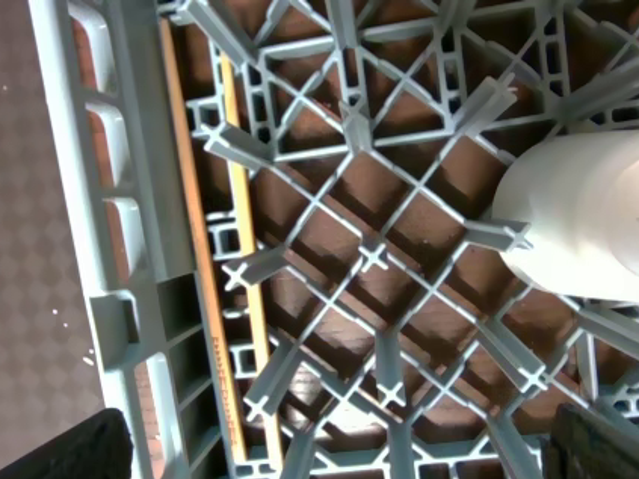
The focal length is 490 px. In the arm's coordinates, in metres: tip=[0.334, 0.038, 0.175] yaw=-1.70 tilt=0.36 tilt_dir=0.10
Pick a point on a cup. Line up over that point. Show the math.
Cup: at (629, 213)
Where the gripper would land: (358, 310)
Gap right in the image ≈ 0.090 m
Gap up in the image ≈ 0.049 m
Image right, in the arm's axes = (cos(yaw), sin(yaw)) = (cos(-1.70), sin(-1.70)) = (-0.129, -0.992)
Image up, in the arm's axes = (-sin(yaw), cos(yaw)) = (0.992, -0.129)
Move = gap right × image right + gap up × image up = 0.090 × (-0.129, -0.992) + 0.049 × (0.992, -0.129) = (0.037, -0.096) m
Goal = tip + move = (0.334, 0.038) + (0.037, -0.096) = (0.371, -0.058) m
Length of the move = √(0.037² + (-0.096)²) = 0.103 m
Lined up before the move (within 0.02 m)? 0.103 ≥ 0.02, so no
